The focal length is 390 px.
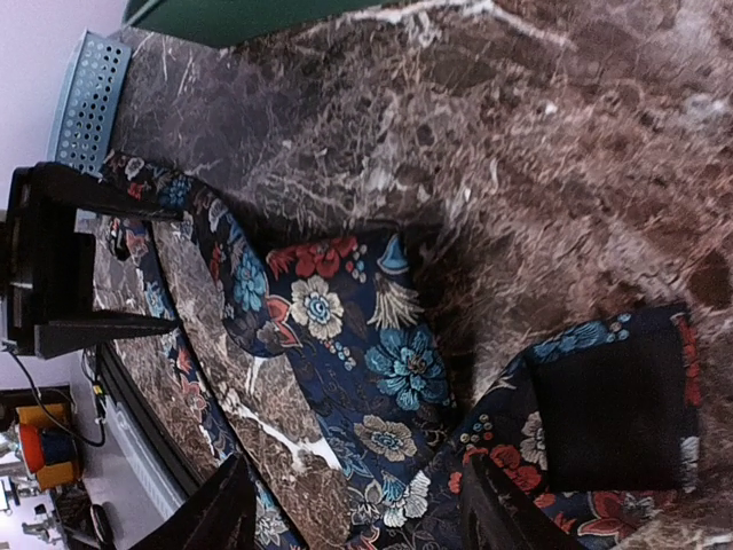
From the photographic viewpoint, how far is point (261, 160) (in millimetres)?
221

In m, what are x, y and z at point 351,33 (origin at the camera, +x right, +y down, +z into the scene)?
(-0.002, -0.126, 0.178)

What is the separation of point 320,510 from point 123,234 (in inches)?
12.42

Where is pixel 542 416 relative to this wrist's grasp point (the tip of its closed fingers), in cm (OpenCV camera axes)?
(5.7, -0.9, 1.2)

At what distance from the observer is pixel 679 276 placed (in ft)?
0.298

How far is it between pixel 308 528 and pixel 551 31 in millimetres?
267

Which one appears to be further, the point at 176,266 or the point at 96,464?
the point at 96,464

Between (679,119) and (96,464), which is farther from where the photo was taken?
(96,464)

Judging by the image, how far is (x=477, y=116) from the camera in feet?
0.446

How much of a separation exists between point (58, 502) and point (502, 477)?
4.100 meters

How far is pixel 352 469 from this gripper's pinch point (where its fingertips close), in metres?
0.077

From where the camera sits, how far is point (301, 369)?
0.507 feet

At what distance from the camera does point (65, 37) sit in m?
0.502

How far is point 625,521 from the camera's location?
0.088 metres

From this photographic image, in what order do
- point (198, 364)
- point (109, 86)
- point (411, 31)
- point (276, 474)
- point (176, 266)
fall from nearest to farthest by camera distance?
1. point (411, 31)
2. point (276, 474)
3. point (198, 364)
4. point (176, 266)
5. point (109, 86)

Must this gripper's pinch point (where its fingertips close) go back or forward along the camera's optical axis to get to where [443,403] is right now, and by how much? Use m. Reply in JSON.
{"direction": "forward", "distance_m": 0.036}

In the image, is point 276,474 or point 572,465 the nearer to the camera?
point 572,465

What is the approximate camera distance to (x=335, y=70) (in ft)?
0.604

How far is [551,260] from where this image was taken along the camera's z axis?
0.119 meters

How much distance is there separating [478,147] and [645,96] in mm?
65

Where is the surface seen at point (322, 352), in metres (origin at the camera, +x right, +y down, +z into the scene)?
(-0.013, 0.029, 0.145)

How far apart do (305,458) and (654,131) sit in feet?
0.697

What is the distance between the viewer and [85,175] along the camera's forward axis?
16.9 cm

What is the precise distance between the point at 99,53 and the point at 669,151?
2.075ft

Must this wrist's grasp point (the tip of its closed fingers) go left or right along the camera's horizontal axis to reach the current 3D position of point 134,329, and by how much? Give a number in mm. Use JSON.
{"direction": "left", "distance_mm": 118}

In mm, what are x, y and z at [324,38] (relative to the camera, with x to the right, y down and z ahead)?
(-17, -132, 191)

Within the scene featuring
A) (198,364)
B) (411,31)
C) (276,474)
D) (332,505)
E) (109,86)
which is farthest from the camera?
(109,86)
